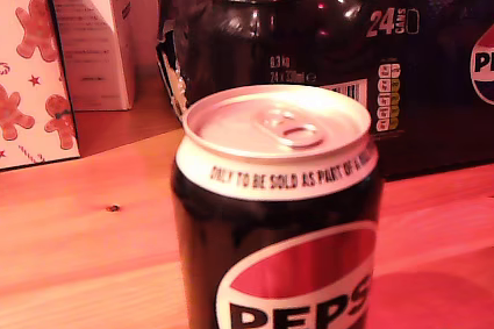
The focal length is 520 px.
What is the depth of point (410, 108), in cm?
33.3
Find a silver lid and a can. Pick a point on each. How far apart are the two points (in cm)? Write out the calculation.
Silver lid: pixel (280, 122), depth ≈ 15.1 cm
Can: pixel (277, 183), depth ≈ 13.3 cm
Offset across the image ≈ 1.9 cm
Depth offset = 15.1 − 13.3 = 1.8 cm
Distance = √(offset across the image² + depth offset²) = √(1.9² + 1.8²) = 2.6 cm
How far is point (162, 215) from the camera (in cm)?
32.4
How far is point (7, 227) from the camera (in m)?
0.314
